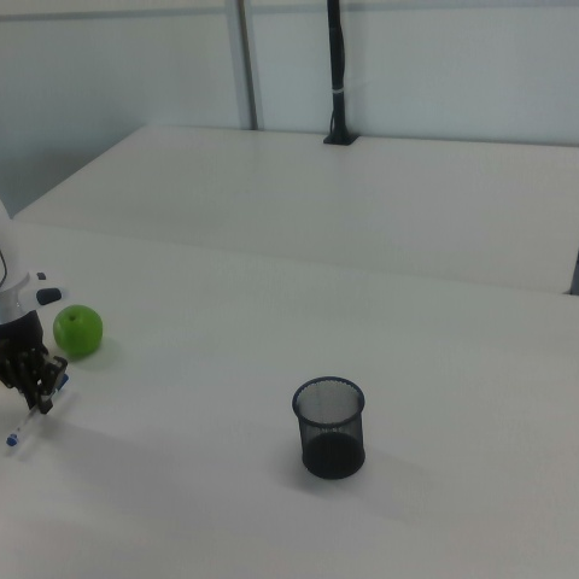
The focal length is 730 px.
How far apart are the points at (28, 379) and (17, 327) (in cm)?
9.8
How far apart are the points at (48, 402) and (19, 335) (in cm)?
13.9
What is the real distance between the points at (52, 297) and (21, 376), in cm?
15.1
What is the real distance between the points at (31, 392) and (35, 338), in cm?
11.7
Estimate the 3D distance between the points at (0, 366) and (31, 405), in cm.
7.6
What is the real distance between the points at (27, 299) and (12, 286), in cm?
2.9
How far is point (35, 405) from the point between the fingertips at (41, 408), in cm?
1.0
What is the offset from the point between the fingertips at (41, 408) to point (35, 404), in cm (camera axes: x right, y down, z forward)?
-0.9, -0.6, -0.2
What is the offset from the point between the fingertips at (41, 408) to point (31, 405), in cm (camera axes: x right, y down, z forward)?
-1.2, -0.5, -0.9
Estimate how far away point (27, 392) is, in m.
1.081
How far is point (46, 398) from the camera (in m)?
1.078
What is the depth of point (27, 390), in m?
1.081
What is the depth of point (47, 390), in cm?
105.1
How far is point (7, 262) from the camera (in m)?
0.944
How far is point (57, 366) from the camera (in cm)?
102.7
